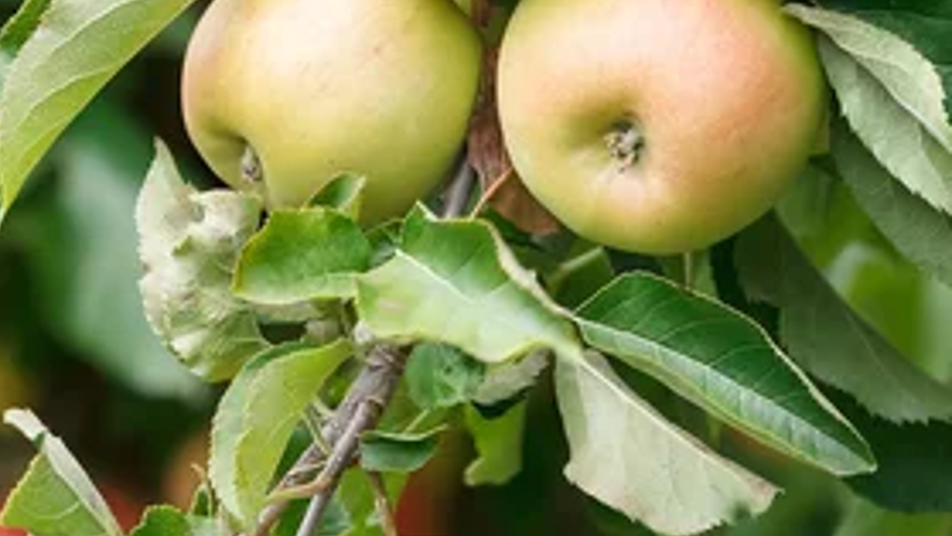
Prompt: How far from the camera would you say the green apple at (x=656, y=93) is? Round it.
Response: ~0.85 m

